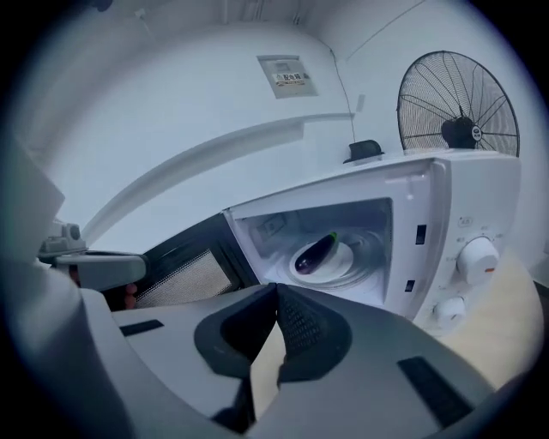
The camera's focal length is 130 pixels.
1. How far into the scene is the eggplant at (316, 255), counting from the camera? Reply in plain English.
Depth: 281 millimeters.
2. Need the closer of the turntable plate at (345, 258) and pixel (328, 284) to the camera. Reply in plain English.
Pixel (328, 284) is closer.
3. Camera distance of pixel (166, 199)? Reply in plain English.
Its depth is about 897 millimeters.
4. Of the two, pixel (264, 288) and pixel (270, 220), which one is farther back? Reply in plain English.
It would be pixel (270, 220).
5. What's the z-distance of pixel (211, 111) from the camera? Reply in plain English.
The camera is 745 millimeters from pixel (211, 111).
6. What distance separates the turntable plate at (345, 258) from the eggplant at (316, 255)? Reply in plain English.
Somewhere around 72 millimeters.
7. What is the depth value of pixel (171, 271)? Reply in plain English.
That's 203 millimeters.
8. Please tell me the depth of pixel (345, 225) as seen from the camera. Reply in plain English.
It's about 410 millimeters away.
